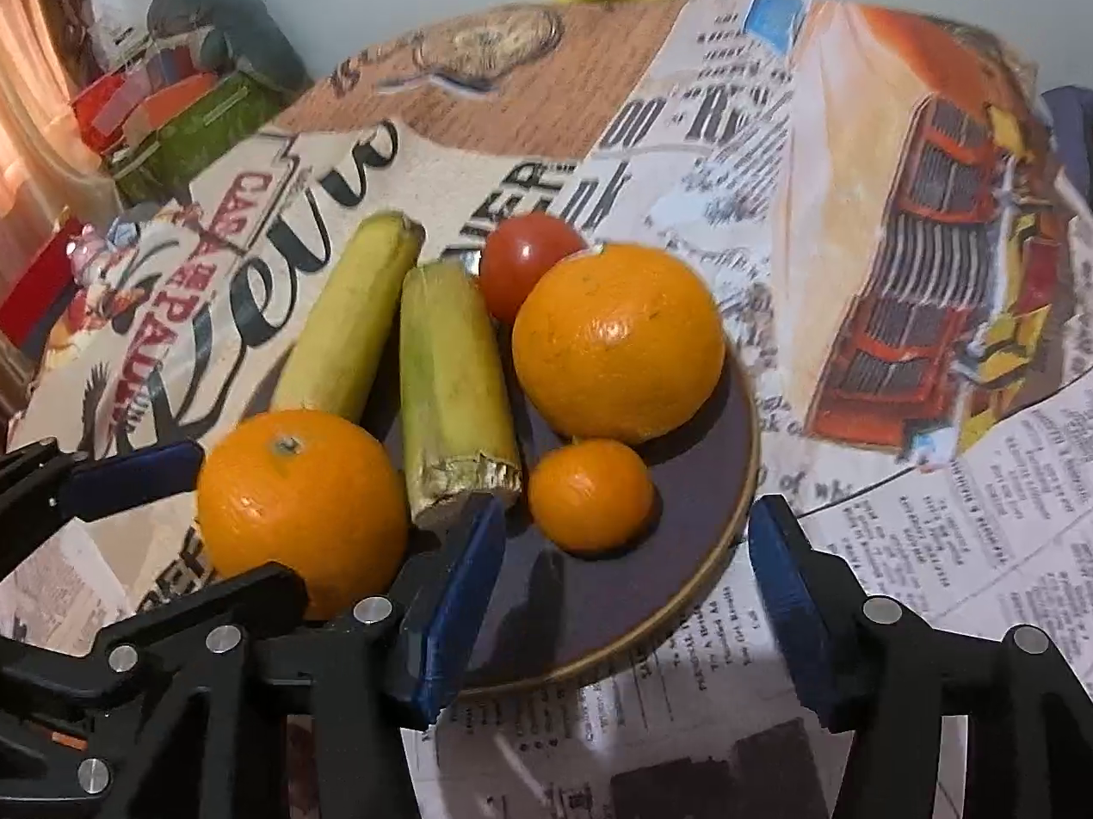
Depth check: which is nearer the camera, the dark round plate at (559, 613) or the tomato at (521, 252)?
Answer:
The dark round plate.
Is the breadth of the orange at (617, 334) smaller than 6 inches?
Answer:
Yes.
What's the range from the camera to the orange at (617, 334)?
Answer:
0.146 metres.
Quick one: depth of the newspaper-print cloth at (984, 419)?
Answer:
0.156 metres.
